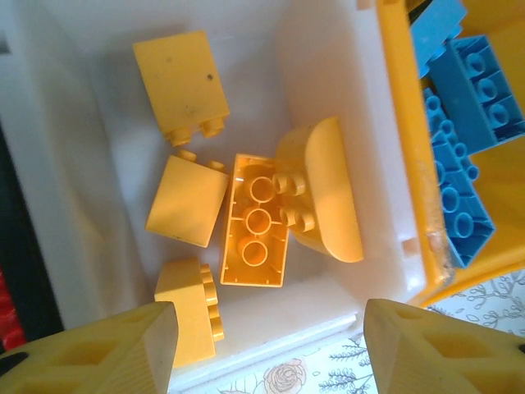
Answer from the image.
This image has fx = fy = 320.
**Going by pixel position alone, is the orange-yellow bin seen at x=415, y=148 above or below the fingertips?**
Above.

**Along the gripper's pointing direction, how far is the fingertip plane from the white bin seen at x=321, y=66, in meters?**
0.077

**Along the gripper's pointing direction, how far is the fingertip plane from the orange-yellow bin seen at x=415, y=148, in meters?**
0.041

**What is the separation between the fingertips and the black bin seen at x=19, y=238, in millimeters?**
74

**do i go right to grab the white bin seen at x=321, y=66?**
Yep.

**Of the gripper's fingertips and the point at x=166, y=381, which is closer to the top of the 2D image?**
The gripper's fingertips.

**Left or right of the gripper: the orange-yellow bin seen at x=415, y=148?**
right

